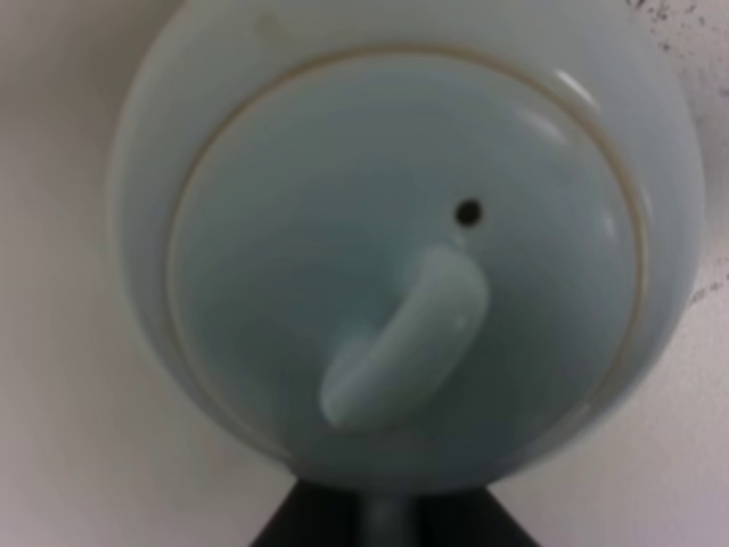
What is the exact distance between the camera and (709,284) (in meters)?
0.141

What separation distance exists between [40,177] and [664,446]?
15.0 cm

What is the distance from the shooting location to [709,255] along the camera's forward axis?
13.9 cm

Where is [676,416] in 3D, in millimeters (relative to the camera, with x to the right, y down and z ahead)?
(67, 31, 154)

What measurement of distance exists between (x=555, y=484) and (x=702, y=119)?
0.289ft

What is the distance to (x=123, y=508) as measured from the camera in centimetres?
18.2

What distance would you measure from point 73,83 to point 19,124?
0.016 meters

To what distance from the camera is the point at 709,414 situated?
15.3cm

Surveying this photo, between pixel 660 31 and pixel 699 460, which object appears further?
pixel 699 460

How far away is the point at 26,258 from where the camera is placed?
0.158 m

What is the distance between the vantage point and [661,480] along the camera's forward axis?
161 mm

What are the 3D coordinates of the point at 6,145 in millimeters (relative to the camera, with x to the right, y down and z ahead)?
(-78, -28, 149)

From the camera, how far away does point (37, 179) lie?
150 millimetres

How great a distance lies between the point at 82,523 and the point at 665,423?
0.489ft

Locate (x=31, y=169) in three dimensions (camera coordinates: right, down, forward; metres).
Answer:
(-0.073, -0.023, 0.150)

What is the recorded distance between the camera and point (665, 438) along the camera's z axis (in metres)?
0.156

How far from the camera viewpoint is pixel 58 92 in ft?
0.466

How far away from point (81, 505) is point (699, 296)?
159 mm

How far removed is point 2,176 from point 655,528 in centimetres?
16.9
